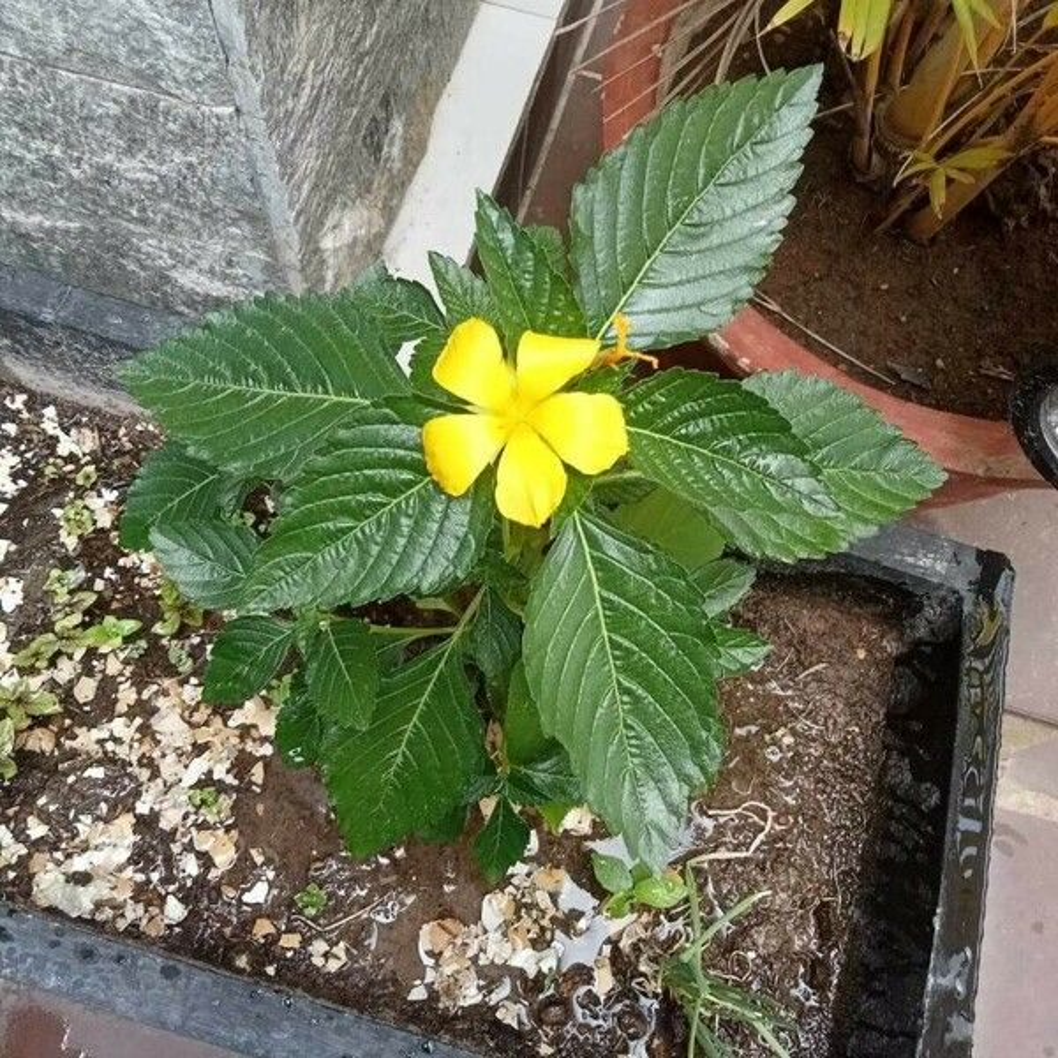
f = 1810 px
Q: Find the depth of the green plant at (570, 478).
A: About 48.1 cm
Q: Out of the green leaf at (625, 679) and the spot at (908, 854), which is closer in?
A: The green leaf at (625, 679)
Q: Measure how far the green leaf at (625, 679) and the green plant at (570, 478) are from each other.
A: About 5.5 cm
Q: How far back from the spot at (542, 612) is the spot at (104, 178) along the optical axis?
A: About 18.1 cm
Q: If I drew a straight line from the spot at (542, 612) to the yellow flower at (521, 420), how long would it be?
A: About 6.0 cm
Q: What is the distance between the camera and the yellow flower?
A: About 45.2 cm
